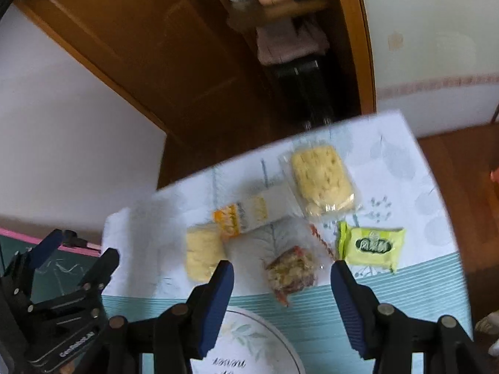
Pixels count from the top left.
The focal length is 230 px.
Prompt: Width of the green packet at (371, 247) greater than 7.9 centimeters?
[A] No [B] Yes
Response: [A]

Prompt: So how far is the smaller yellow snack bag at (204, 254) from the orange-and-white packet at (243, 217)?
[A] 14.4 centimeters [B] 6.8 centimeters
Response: [B]

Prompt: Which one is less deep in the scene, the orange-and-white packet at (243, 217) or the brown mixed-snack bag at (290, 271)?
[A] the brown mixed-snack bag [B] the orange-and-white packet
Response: [A]

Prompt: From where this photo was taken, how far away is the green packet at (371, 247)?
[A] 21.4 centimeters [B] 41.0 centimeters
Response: [A]

